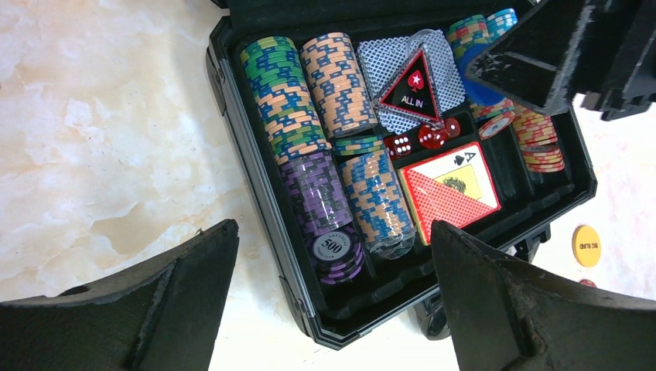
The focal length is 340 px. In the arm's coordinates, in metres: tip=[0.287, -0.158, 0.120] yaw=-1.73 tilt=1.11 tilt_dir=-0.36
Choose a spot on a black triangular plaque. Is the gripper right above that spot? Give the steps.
Black triangular plaque: at (408, 98)
Going straight down, the gripper lands at: (296, 235)
Error right in the picture ≈ 0.091 m
Error up in the picture ≈ 0.109 m
Picture right, in the arm's axes = (cos(yaw), sin(yaw)) = (cos(-1.73), sin(-1.73)) = (-0.159, -0.987)
Picture up, in the arm's axes = (-sin(yaw), cos(yaw)) = (0.987, -0.159)
Move = error right × picture right + error up × picture up = 0.091 × (-0.159, -0.987) + 0.109 × (0.987, -0.159) = (0.093, -0.107) m
New position = tip + move = (0.287, -0.158) + (0.093, -0.107) = (0.380, -0.265) m
Length of the move = √(0.093² + (-0.107)²) = 0.142 m
Lined up (within 0.02 m)? 0.142 ≥ 0.02, so no
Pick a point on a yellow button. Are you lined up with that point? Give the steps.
Yellow button: at (586, 243)
Going straight down, the gripper lands at: (296, 235)
Error right in the picture ≈ 0.368 m
Error up in the picture ≈ 0.000 m
Picture right, in the arm's axes = (cos(yaw), sin(yaw)) = (cos(-1.73), sin(-1.73)) = (-0.159, -0.987)
Picture up, in the arm's axes = (-sin(yaw), cos(yaw)) = (0.987, -0.159)
Move = error right × picture right + error up × picture up = 0.368 × (-0.159, -0.987) + 0.000 × (0.987, -0.159) = (-0.059, -0.363) m
New position = tip + move = (0.287, -0.158) + (-0.059, -0.363) = (0.228, -0.521) m
Length of the move = √((-0.059)² + (-0.363)²) = 0.368 m
Lined up (within 0.02 m)? 0.368 ≥ 0.02, so no
